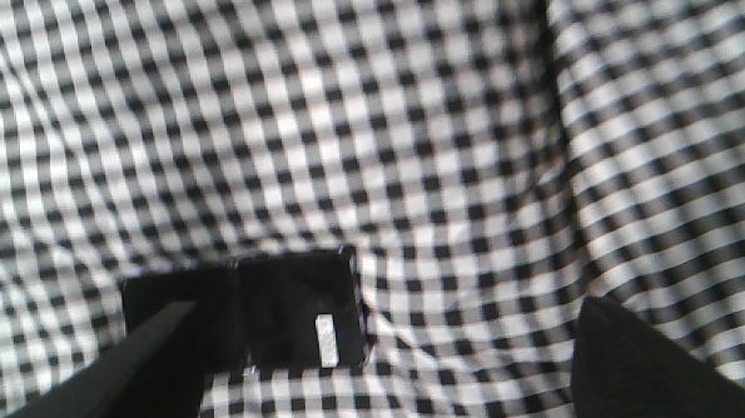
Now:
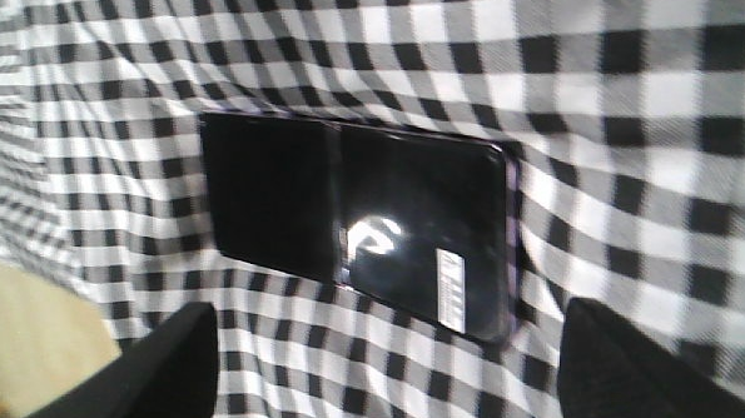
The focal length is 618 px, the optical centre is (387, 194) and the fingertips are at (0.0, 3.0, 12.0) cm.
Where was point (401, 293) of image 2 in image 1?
[294, 354]
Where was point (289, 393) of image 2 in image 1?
out of view
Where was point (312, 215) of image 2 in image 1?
[220, 327]
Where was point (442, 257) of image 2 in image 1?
[318, 324]
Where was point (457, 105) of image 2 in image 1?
[320, 231]
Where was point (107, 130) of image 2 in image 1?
[42, 307]
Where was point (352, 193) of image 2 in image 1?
[250, 303]
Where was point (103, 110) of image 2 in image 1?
[40, 292]
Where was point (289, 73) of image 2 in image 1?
[207, 235]
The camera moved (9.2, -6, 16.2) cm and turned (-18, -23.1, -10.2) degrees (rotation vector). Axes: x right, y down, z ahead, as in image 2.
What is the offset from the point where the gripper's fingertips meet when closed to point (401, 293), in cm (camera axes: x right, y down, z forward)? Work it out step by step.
Match in image 1: (294, 354)
Lens distortion: small
Corrected for the turn = (294, 354) rotated by (18, 23.1, 10.2) degrees = (538, 160)
Parallax in x = 538 − 401 = 137 px
Pixels from centre = 538 − 387 = 151 px
Depth = (focal length × move right − pixels from centre × move ahead) / parallax = (618 × 9.2 − 151 × 16.2) / 137 = (5685.6 − 2446.2) / 137 = 3239.4 / 137 = 23.6 cm
Right of the camera = (x − centre x) × depth / focal length = (401 − 387) × 23.6 / 618 = 0.5 cm
Down from the camera = (y − centre y) × depth / focal length = (293 − 194) × 23.6 / 618 = 3.8 cm
From the fingertips = (right, down, depth) − fingertips = (0.5, 3.8, 23.6) − (0.0, 3.0, 12.0) = (0.5, 0.8, 11.6) cm
If I closed now, would that point be between the fingertips? no
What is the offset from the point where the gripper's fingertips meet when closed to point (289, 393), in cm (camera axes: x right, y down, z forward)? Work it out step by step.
Match in image 1: out of view, so can't triangulate
Estimated depth ≈ 27.4 cm
Right of the camera = (x − centre x) × depth / focal length = (289 − 387) × 27.4 / 618 = -4.3 cm
Down from the camera = (y − centre y) × depth / focal length = (393 − 194) × 27.4 / 618 = 8.8 cm
From the fingertips = (right, down, depth) − fingertips = (-4.3, 8.8, 27.4) − (0.0, 3.0, 12.0) = (-4.3, 5.8, 15.4) cm
If I closed now, would that point be between the fingertips? no
